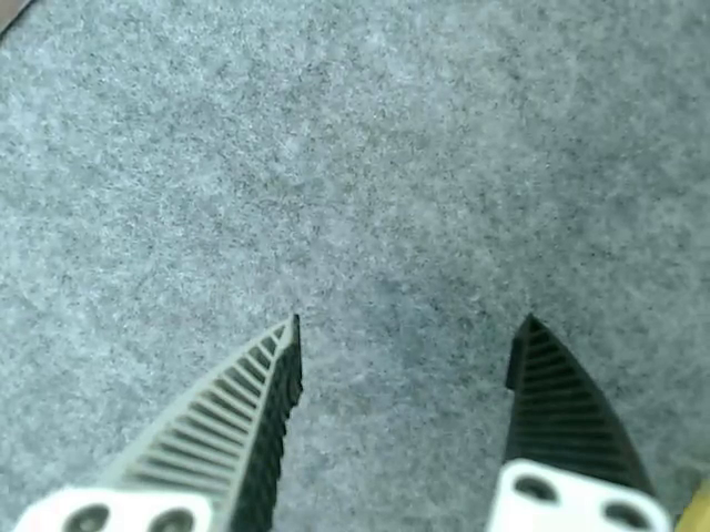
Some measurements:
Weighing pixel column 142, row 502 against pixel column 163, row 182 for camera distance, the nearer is pixel column 142, row 502.
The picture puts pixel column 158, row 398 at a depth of 17.1 centimetres.
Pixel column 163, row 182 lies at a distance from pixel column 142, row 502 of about 12.0 centimetres.
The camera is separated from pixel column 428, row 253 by 17.3 centimetres.
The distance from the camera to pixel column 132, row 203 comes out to 16.8 centimetres.
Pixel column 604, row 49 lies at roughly 17.4 centimetres from the camera.
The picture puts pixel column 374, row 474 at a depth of 17.6 centimetres.
